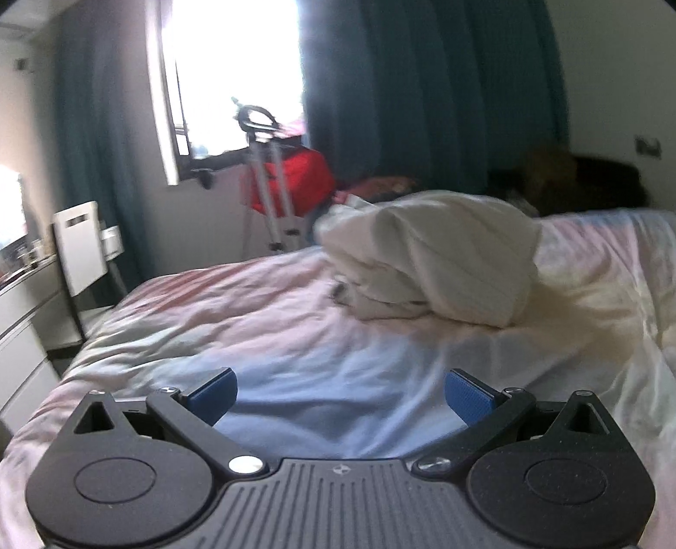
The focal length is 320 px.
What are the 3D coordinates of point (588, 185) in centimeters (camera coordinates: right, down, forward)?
(130.1, -48.8, 127.6)

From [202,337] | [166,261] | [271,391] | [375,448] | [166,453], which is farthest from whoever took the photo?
[166,261]

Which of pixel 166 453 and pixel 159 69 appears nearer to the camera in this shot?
pixel 166 453

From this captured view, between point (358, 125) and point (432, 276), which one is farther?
point (358, 125)

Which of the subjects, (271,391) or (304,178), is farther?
(304,178)

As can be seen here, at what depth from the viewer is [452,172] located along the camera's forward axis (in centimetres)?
153.6

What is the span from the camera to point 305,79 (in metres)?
1.372

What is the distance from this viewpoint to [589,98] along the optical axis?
119.5 cm

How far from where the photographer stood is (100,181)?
143.6 cm

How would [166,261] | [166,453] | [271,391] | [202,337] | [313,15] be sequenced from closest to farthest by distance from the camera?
1. [166,453]
2. [271,391]
3. [202,337]
4. [313,15]
5. [166,261]

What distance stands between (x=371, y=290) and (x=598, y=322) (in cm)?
31.9

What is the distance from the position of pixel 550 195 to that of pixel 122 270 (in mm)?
2296

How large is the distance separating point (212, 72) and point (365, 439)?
1883 millimetres

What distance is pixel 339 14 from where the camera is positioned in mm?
1268

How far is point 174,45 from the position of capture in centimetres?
135.3

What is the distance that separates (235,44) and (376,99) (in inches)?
33.89

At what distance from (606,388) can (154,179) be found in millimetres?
1990

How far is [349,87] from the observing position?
1393mm

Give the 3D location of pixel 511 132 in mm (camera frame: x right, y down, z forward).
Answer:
(934, -788, 1465)

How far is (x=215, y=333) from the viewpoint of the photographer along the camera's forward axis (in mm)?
441

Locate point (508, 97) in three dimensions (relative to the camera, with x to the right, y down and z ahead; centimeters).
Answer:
(91.9, -98.3, 140.6)

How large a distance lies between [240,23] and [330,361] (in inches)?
74.33

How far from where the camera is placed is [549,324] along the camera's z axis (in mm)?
346
